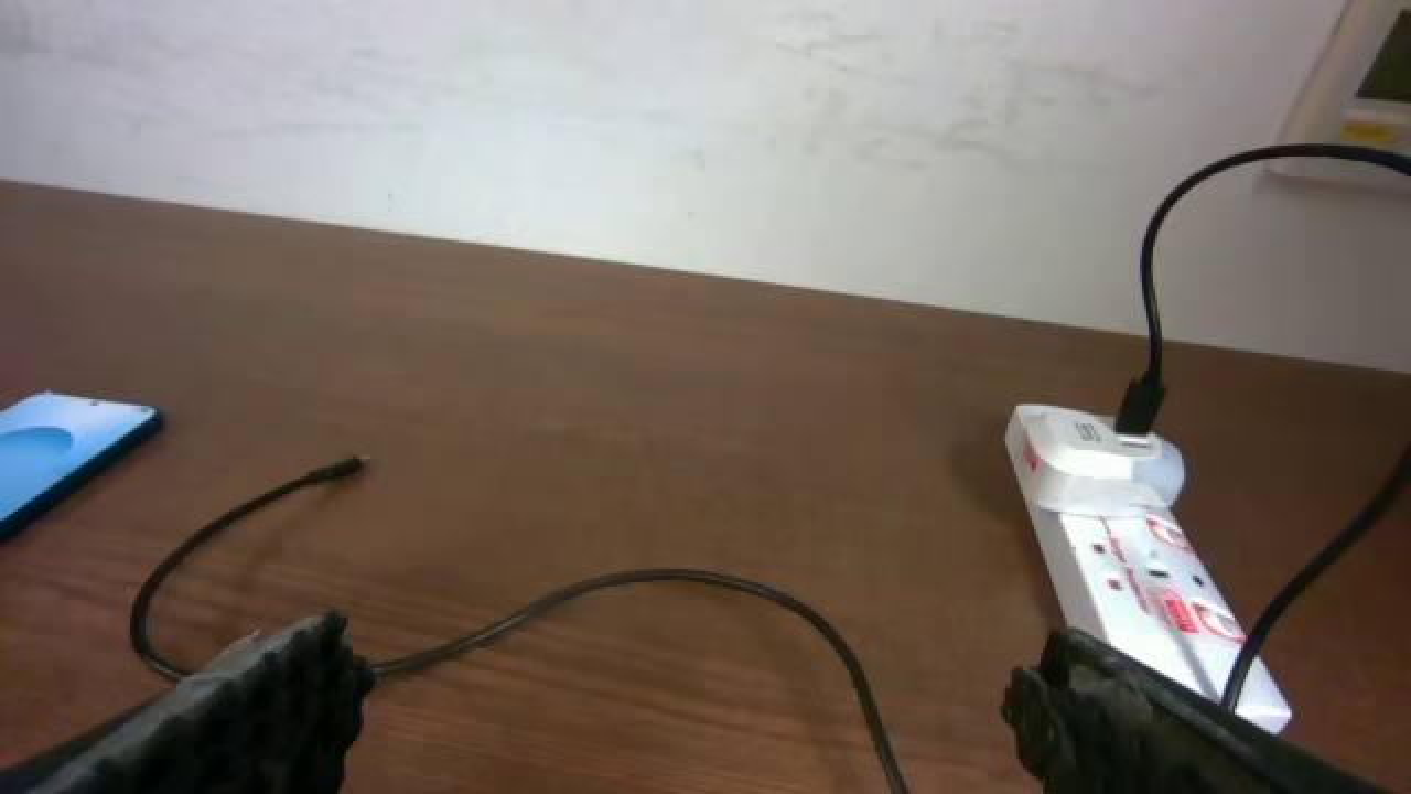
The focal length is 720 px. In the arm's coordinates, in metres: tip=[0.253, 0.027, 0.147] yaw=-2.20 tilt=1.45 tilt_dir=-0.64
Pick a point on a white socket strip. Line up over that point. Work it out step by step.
White socket strip: at (1138, 596)
Spot straight below the gripper: below the picture
Offset right in the picture ≈ 0.198 m
Offset up in the picture ≈ 0.150 m
Picture right, in the arm's axes = (cos(yaw), sin(yaw)) = (cos(-2.20), sin(-2.20)) = (-0.589, -0.808)
Picture up, in the arm's axes = (-sin(yaw), cos(yaw)) = (0.808, -0.589)
Move = offset right × picture right + offset up × picture up = 0.198 × (-0.589, -0.808) + 0.150 × (0.808, -0.589) = (0.005, -0.248) m
Target = tip + move = (0.253, 0.027) + (0.005, -0.248) = (0.258, -0.221) m
Distance to move = √(0.005² + (-0.248)²) = 0.248 m
Lined up before the move (within 0.02 m)? 0.248 ≥ 0.02, so no
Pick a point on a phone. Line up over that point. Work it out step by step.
Phone: at (67, 433)
Spot straight below the gripper: below the picture
Offset right in the picture ≈ -0.306 m
Offset up in the picture ≈ 0.228 m
Picture right, in the arm's axes = (cos(yaw), sin(yaw)) = (cos(-2.20), sin(-2.20)) = (-0.589, -0.808)
Picture up, in the arm's axes = (-sin(yaw), cos(yaw)) = (0.808, -0.589)
Move = offset right × picture right + offset up × picture up = -0.306 × (-0.589, -0.808) + 0.228 × (0.808, -0.589) = (0.364, 0.113) m
Target = tip + move = (0.253, 0.027) + (0.364, 0.113) = (0.617, 0.140) m
Distance to move = √(0.364² + 0.113²) = 0.381 m
Lined up before the move (within 0.02 m)? 0.381 ≥ 0.02, so no
